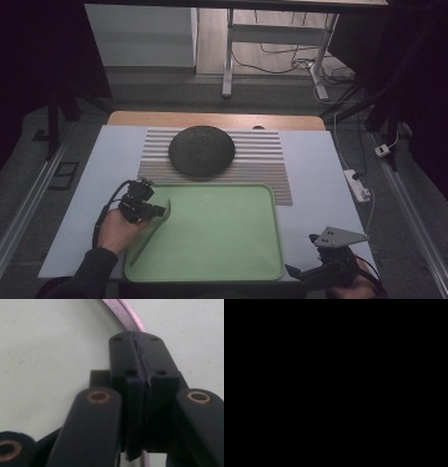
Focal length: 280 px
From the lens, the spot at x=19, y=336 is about 11.6 cm away.
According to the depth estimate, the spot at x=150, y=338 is 10.7 cm from the camera.
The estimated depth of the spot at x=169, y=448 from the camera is 8.8 cm.
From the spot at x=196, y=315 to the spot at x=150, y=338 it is 4.2 cm.
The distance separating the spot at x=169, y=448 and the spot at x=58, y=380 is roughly 5.5 cm.
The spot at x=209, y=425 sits 6.9 cm from the camera.
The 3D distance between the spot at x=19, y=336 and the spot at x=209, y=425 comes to 8.4 cm.
